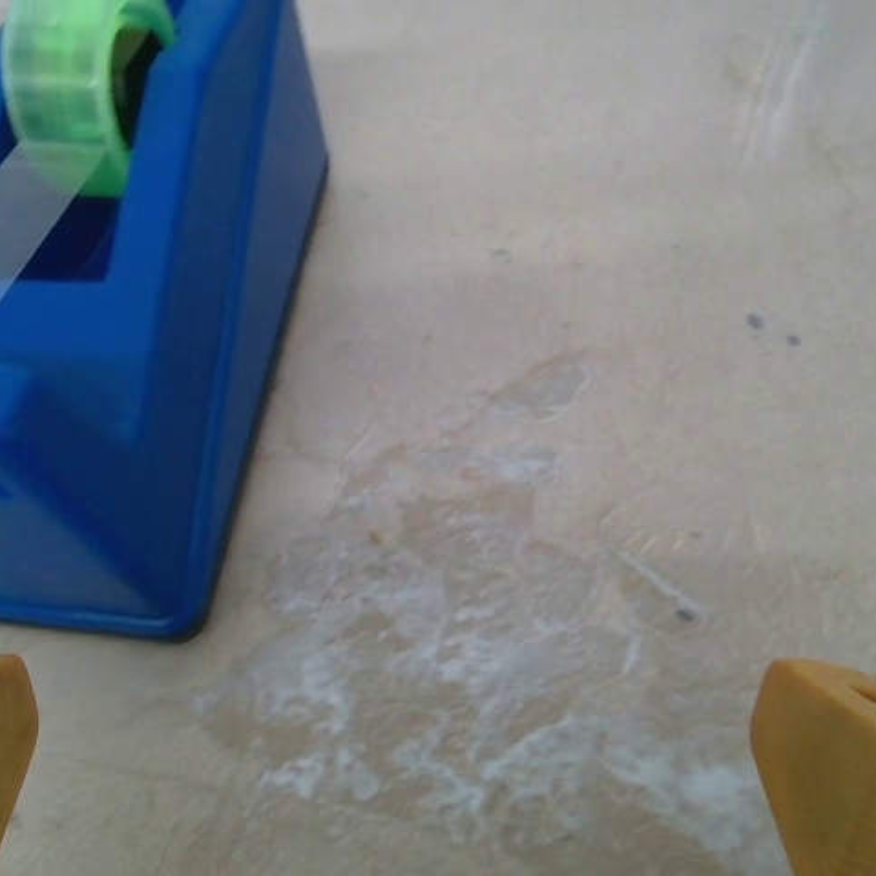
(1) To center the green tape roll at (84, 62) on the gripper's axis, what sideways and vertical motion is required, in cm?
Solution: 5.7 cm left, 7.4 cm up
(2) Please say whether the blue tape dispenser at (103, 349) lies to the right of the robot's hand.
Solution: No
(3) up or down in the cam view to aim at the blue tape dispenser at (103, 349)
Solution: Up
(4) Suppose you drive the end effector forward by 3.2 cm. Would you still come up short of the blue tape dispenser at (103, 349)?
Solution: Yes
